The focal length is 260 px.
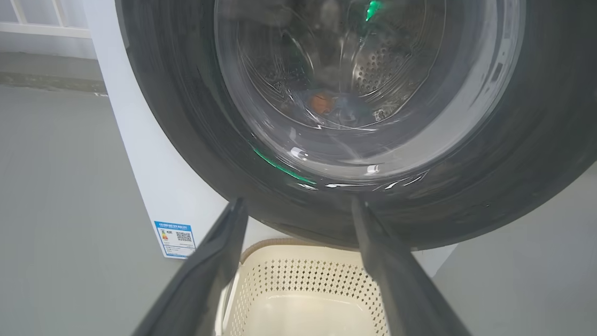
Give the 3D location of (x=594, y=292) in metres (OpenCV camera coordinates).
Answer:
(0.695, 0.297, 0.557)

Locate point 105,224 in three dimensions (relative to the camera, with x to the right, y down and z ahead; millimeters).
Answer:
(-420, 124, 578)

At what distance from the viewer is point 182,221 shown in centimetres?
45.7

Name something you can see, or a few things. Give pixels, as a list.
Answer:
- clothes [327,102]

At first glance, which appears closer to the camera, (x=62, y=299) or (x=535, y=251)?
(x=62, y=299)

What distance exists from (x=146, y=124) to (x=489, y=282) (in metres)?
0.731

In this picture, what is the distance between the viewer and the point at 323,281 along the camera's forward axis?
497 mm

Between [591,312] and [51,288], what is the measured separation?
3.560ft

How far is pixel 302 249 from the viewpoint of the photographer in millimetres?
456

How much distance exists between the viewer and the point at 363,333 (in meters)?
0.474

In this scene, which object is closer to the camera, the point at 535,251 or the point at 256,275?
the point at 256,275

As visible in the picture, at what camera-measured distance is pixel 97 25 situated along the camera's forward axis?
0.268 meters

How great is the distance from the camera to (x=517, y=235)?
684 millimetres

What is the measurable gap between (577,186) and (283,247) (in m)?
1.152

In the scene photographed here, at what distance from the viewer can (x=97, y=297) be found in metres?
0.463

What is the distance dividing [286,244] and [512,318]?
485 millimetres

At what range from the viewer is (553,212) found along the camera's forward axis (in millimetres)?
771
